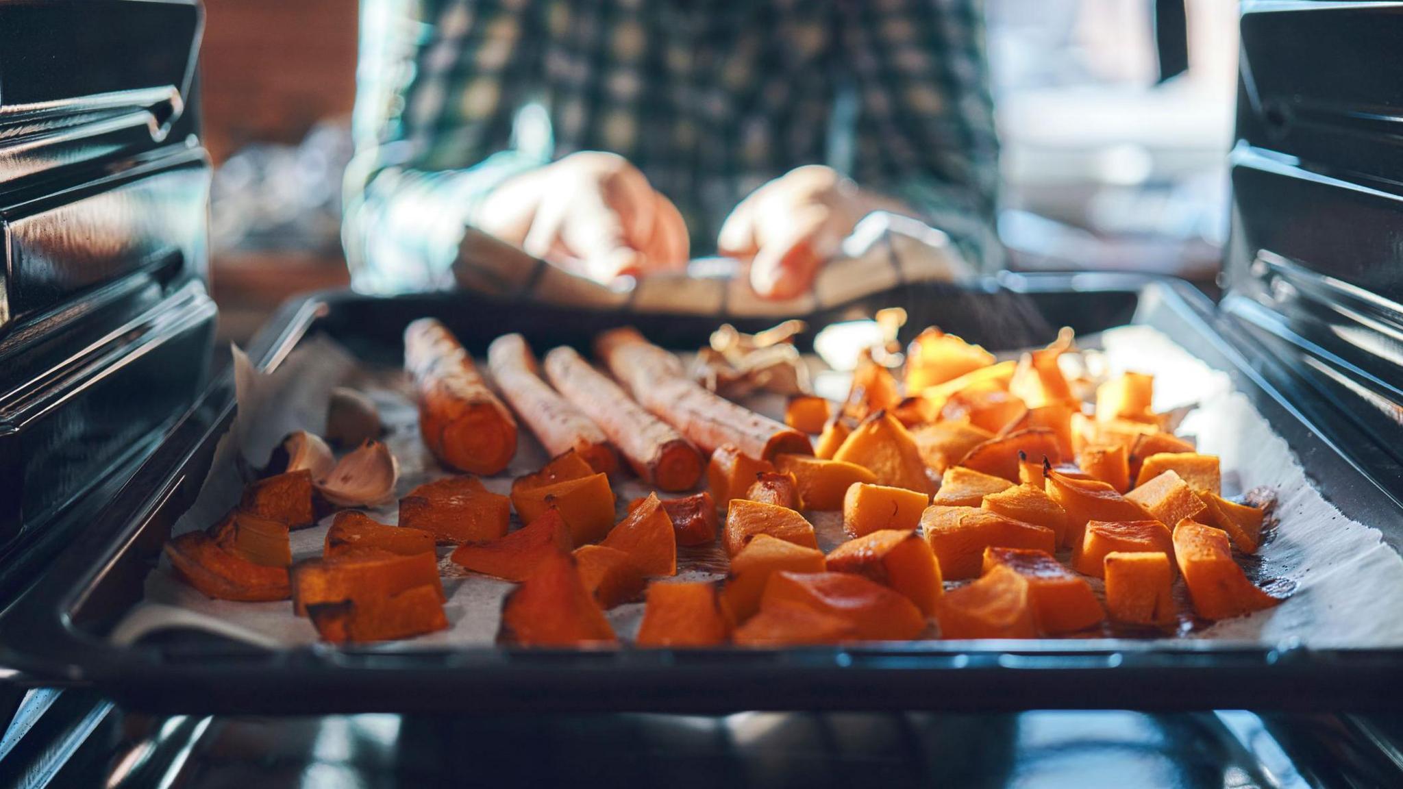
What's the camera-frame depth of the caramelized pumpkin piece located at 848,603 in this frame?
I'd say 18.3 inches.

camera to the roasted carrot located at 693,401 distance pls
Looks like 25.4 inches.

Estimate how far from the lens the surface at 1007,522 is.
Around 20.6 inches.

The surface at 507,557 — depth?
It's 20.4 inches away.

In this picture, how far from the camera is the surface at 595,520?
It's 21.6 inches away.

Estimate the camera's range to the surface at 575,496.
Maybe 21.4 inches.

